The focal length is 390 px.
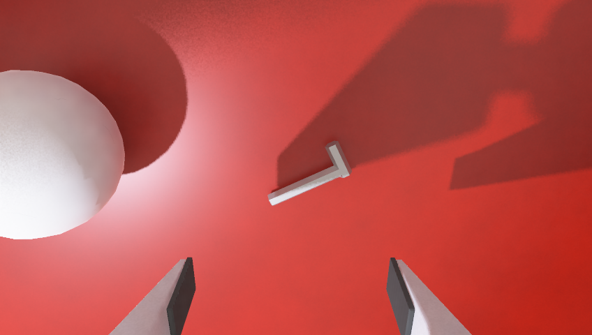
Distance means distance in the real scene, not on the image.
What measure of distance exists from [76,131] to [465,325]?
0.245 m

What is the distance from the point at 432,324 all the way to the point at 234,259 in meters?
0.135

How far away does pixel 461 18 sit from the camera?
7.17 inches

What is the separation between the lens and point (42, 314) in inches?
9.75

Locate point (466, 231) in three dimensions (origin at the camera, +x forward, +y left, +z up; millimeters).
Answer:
(225, -98, -37)

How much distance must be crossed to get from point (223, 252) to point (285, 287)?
44 mm

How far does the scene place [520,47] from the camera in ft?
0.614

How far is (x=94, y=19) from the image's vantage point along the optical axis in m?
0.182

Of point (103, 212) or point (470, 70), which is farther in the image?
point (103, 212)

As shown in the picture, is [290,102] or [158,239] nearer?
[290,102]

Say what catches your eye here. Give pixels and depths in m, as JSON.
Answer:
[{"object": "hex key", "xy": [317, 178], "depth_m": 0.206}, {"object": "ball", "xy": [54, 155], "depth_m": 0.144}]

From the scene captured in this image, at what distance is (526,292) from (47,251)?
28.9 centimetres

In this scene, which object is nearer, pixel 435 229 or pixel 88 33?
pixel 88 33

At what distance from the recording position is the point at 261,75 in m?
0.192

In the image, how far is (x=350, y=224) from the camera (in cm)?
22.3

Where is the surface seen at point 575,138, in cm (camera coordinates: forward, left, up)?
(20.4, -14.5, 1.5)

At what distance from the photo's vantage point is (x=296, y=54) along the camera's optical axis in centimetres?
18.8

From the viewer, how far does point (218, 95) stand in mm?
196
